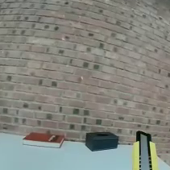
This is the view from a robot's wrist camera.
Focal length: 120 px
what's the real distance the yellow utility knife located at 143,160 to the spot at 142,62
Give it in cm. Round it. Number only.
101

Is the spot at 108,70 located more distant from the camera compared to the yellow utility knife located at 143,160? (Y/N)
Y

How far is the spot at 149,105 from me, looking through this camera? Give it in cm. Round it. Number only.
93

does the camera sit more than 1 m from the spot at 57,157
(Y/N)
N

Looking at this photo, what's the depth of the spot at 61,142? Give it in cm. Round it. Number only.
80

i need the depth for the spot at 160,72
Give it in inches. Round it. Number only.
38

